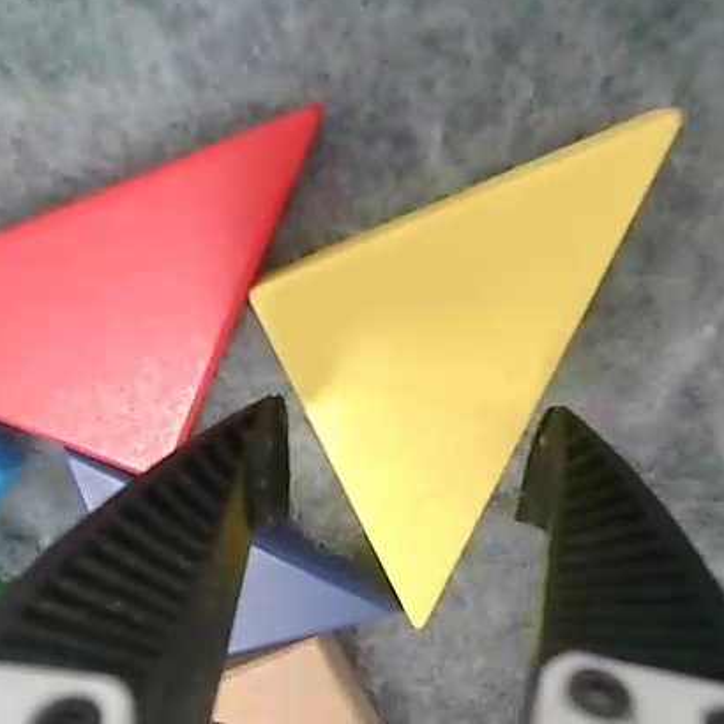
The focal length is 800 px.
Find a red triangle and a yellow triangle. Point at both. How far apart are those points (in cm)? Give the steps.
Red triangle: at (105, 302), depth ≈ 13.0 cm
Yellow triangle: at (456, 336), depth ≈ 12.8 cm
Difference in the image plane ≈ 5.7 cm
Depth difference = 13.0 − 12.8 = 0.2 cm
Straight-line distance = √(difference in the image plane² + depth difference²) = √(5.7² + 0.2²) = 5.7 cm
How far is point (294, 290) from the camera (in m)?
0.128
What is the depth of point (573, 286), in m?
0.124
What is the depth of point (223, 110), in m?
0.128
